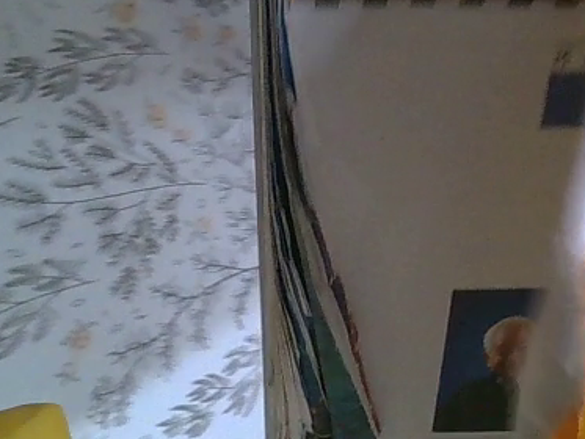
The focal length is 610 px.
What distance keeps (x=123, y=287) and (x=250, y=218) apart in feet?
0.327

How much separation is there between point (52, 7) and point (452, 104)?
0.291m

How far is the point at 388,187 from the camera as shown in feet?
0.274

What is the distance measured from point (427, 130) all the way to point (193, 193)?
0.283 m

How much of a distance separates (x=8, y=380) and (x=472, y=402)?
22.8 centimetres

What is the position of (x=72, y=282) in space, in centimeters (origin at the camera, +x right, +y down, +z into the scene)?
(-10.3, 3.0, 29.2)

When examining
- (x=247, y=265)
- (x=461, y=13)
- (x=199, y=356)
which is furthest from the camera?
(x=247, y=265)

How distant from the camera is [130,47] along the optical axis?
0.346 m

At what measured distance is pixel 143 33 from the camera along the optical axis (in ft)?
1.162

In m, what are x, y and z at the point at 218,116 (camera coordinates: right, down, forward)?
(-0.046, -0.064, 0.383)

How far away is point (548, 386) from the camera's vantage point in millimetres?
94

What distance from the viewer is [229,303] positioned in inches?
14.05

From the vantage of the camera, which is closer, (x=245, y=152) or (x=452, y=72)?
(x=452, y=72)

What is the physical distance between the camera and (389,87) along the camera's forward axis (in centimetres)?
8.1

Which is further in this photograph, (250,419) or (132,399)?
(250,419)

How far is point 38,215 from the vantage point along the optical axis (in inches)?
11.29

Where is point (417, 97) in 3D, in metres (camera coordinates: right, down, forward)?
(0.017, -0.016, 0.081)

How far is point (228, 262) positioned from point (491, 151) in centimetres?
28.9

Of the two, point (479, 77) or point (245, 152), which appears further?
point (245, 152)

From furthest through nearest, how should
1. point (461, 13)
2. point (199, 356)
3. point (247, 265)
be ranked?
1. point (247, 265)
2. point (199, 356)
3. point (461, 13)

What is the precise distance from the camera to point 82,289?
0.294 meters

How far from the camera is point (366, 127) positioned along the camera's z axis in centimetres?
8.2

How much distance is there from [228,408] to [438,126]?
0.946 feet
